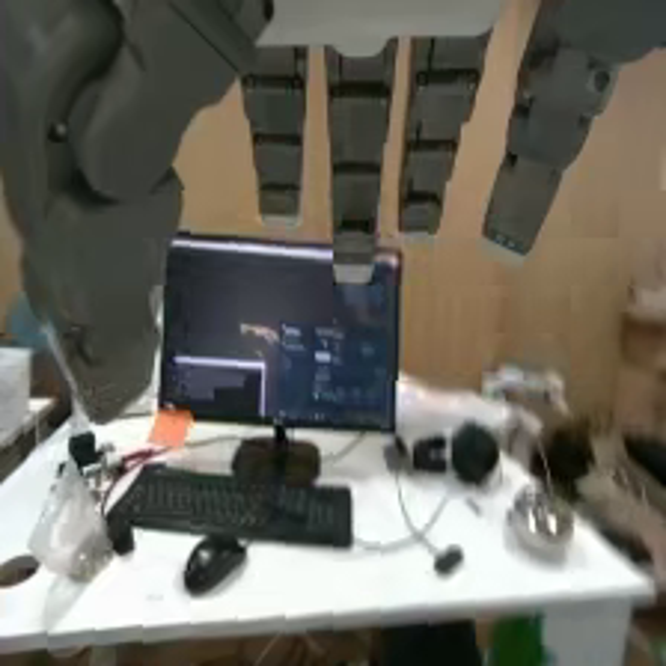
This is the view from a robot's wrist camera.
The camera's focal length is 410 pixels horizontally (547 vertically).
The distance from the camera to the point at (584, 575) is 726mm.
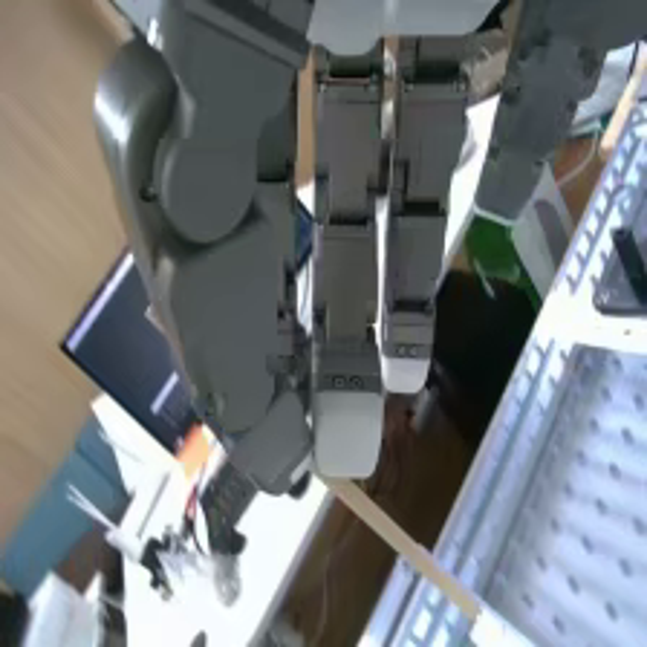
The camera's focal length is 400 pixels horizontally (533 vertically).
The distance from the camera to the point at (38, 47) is 2156mm.
